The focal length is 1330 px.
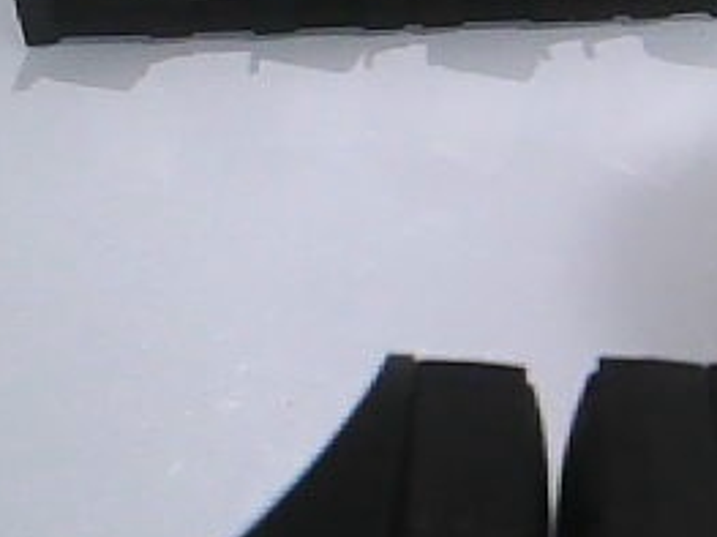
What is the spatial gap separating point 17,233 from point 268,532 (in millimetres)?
577

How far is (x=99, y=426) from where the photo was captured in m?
0.553

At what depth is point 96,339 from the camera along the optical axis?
23.20 inches

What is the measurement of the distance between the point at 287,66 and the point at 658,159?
0.212 meters

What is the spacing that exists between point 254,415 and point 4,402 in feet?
0.331

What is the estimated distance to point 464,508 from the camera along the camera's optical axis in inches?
3.73

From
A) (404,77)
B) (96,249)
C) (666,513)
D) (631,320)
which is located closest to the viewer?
(666,513)

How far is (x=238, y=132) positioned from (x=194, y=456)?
21.1 cm

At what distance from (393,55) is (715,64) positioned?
0.579 ft

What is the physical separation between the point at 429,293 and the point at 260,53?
217 millimetres

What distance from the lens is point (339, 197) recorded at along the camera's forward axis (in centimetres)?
64.5

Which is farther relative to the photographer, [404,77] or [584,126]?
[404,77]

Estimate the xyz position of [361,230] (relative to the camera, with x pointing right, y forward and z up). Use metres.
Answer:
(0.001, 0.627, 0.018)

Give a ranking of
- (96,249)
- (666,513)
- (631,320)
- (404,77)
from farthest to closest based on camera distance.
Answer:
1. (404,77)
2. (96,249)
3. (631,320)
4. (666,513)

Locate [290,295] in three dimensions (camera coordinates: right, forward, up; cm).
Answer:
(-2.9, 59.8, -1.2)

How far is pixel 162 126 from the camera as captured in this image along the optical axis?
2.296 feet

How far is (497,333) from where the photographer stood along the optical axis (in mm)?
568

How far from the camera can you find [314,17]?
749 mm

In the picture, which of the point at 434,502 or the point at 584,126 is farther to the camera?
the point at 584,126

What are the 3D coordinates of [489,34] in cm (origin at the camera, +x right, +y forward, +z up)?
(7.2, 74.0, 13.1)

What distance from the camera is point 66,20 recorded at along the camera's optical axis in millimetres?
759

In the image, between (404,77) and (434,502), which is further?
(404,77)

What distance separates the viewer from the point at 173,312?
598 millimetres
